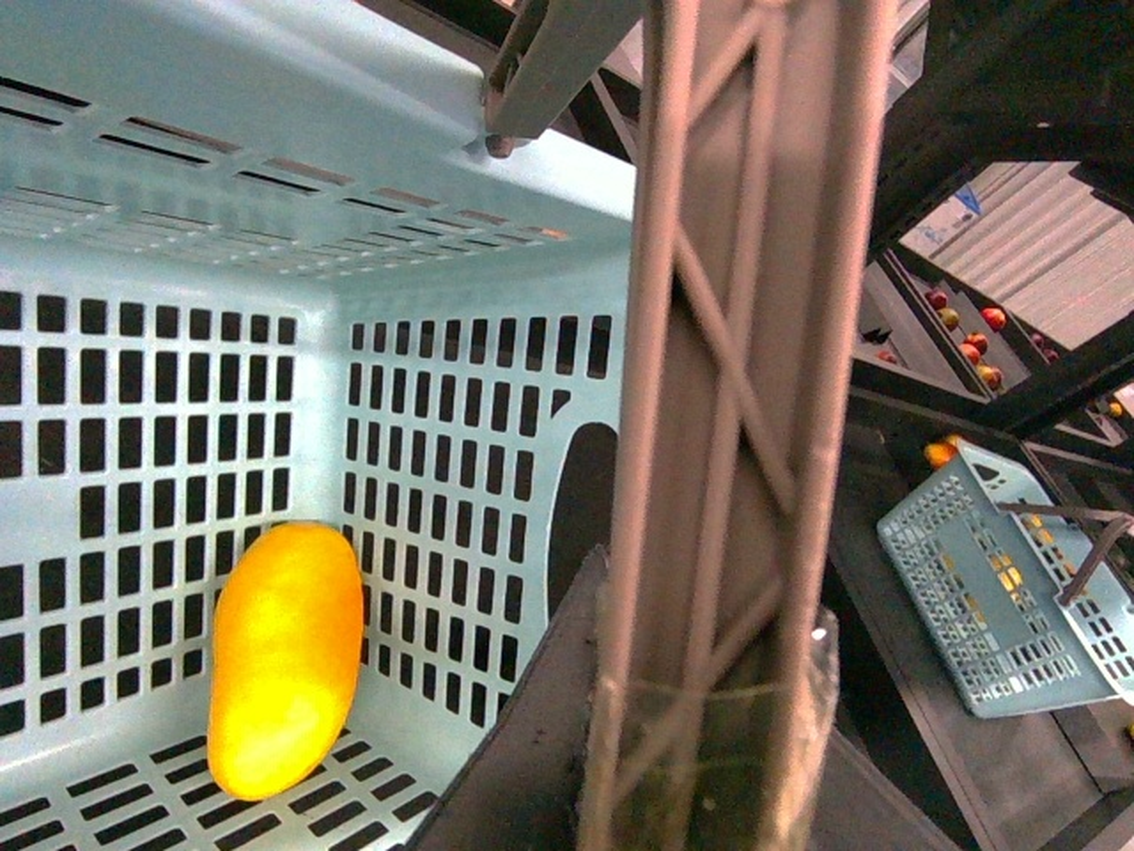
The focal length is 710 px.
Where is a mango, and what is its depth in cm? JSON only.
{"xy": [286, 656], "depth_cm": 29.0}
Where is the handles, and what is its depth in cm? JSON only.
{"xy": [551, 68], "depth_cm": 12.0}
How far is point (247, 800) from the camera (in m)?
0.28
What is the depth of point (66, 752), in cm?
27.8
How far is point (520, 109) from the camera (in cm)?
13.5
